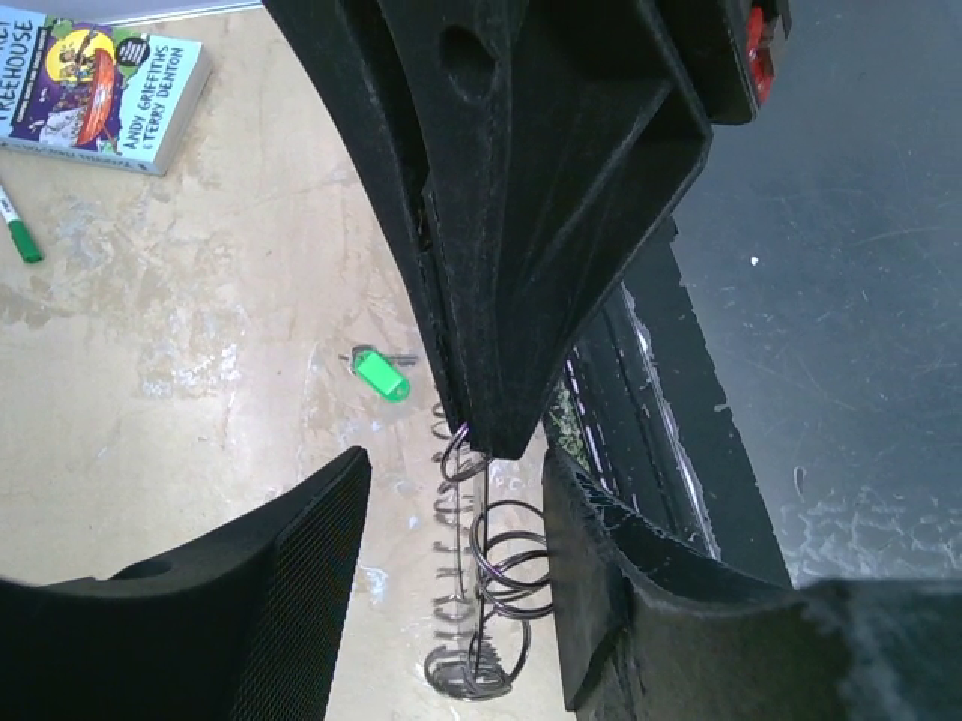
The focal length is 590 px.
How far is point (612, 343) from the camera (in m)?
0.466
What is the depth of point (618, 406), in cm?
44.8
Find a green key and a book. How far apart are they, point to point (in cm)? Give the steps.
Green key: at (369, 364), depth ≈ 45.3 cm
Book: at (92, 93), depth ≈ 51.2 cm
Offset in the image plane ≈ 35.3 cm
Depth offset = 51.2 - 45.3 = 5.9 cm
Total distance = sqrt(offset in the image plane^2 + depth offset^2) = sqrt(35.3^2 + 5.9^2) = 35.8 cm
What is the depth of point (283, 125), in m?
0.531
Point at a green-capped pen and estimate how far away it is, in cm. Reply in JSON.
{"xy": [32, 254], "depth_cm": 47.4}
